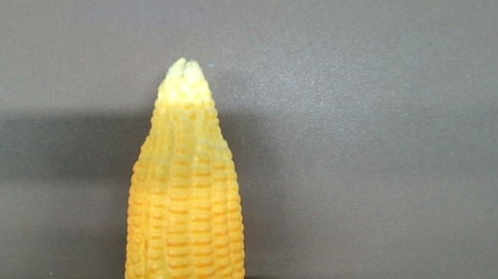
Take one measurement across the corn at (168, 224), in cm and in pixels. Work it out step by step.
Physical span ≈ 4.2 cm
Opposite edges: (127, 224), (242, 224)
Span in the image = 242 − 127 = 115 px
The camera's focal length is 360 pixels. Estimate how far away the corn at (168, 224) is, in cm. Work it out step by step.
Depth = focal length × physical span / span in the image = 360 × 4.2 / 115 = 13.1 cm
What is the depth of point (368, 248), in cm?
15.3
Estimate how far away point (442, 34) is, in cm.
14.0
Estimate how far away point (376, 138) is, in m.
0.15
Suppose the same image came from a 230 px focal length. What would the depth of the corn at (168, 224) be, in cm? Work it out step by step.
Depth = focal length × physical span / span in the image = 230 × 4.2 / 115 = 8.4 cm
